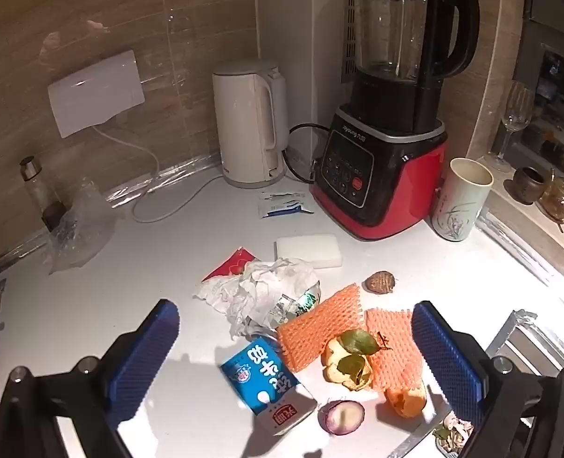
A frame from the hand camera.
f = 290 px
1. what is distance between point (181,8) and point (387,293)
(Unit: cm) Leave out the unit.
65
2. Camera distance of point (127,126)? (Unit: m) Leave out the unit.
0.52
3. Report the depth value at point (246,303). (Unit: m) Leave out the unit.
0.34
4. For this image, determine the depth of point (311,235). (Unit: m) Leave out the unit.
0.48
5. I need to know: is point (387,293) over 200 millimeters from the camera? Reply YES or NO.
YES
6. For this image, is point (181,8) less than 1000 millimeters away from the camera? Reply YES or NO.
YES
